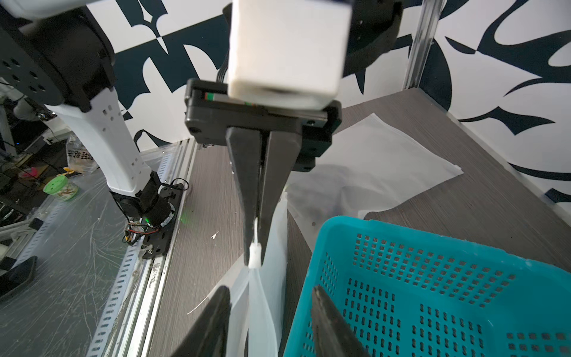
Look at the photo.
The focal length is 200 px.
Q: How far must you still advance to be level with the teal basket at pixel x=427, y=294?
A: 0.131 m
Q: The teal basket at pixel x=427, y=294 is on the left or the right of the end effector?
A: right
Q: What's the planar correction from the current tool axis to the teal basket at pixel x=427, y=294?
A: 0.222 m to the right; 0.182 m down
